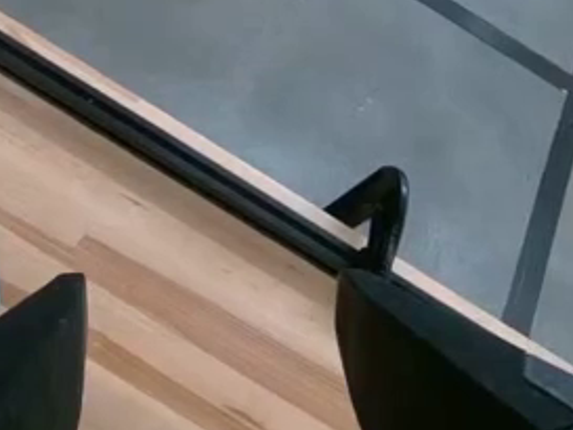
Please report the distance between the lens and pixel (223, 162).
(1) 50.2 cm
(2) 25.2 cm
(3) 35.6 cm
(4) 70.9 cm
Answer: 1
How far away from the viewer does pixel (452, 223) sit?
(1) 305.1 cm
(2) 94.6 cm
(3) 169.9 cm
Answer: 3
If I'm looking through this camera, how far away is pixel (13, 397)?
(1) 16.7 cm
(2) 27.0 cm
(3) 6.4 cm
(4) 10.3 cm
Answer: 3
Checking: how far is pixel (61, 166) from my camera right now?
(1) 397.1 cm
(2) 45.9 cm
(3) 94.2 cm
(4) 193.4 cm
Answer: 2
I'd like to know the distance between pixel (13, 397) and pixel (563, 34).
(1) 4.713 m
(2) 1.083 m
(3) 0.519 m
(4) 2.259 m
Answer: 4
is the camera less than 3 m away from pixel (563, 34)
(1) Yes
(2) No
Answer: 1
